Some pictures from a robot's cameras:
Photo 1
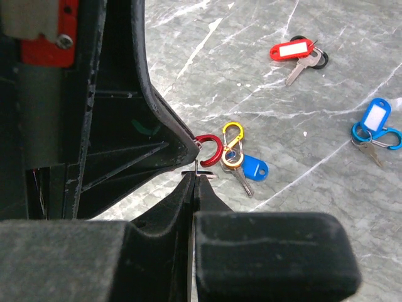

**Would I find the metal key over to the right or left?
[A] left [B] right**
B

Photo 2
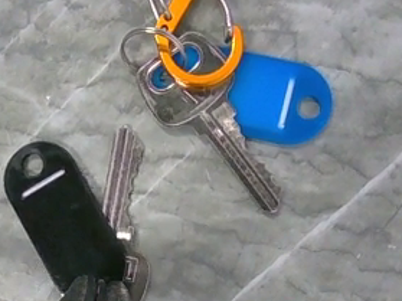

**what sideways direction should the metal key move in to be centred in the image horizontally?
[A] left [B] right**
B

